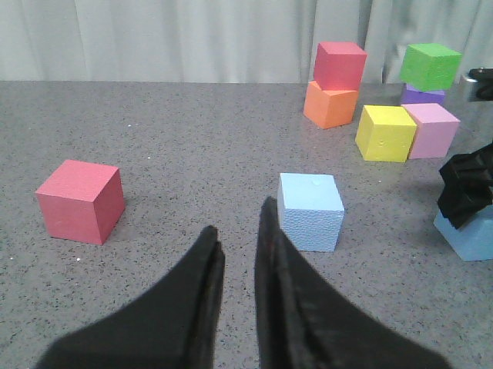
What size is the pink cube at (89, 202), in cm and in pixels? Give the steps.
Physical size ≈ 9.2 cm
Endpoints: (35, 193), (123, 208)
Apparent size = √((123 - 35)² + (208 - 193)²) = 89 px
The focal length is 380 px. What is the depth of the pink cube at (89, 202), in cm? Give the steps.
Depth = focal length × physical size / apparent size = 380 × 9.2 / 89 = 39.3 cm
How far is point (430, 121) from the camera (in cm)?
53.4
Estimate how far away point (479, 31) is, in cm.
76.9
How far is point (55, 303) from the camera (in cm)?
34.1
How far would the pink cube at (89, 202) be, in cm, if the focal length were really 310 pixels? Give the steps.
Depth = focal length × physical size / apparent size = 310 × 9.2 / 89 = 32.0 cm
